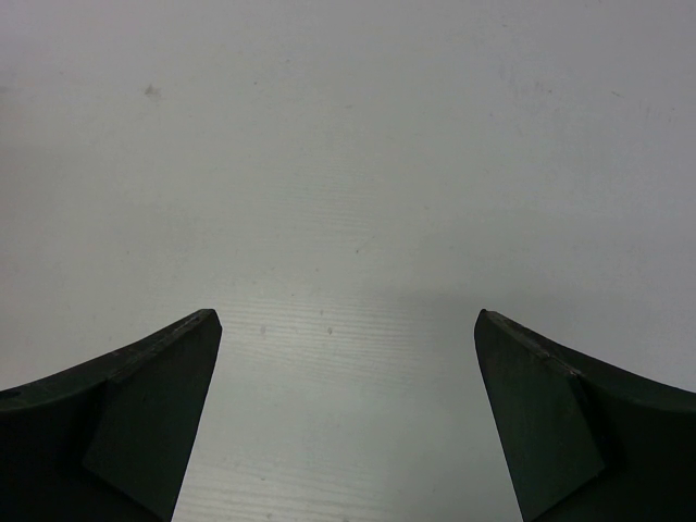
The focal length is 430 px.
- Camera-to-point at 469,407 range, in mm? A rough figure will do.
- 300 mm
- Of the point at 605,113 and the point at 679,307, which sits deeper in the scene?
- the point at 605,113
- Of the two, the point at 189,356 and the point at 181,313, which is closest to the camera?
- the point at 189,356
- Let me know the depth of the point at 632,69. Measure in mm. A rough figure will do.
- 373 mm
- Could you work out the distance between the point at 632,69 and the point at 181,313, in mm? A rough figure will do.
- 441 mm
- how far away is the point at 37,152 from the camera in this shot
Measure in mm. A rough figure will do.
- 416 mm
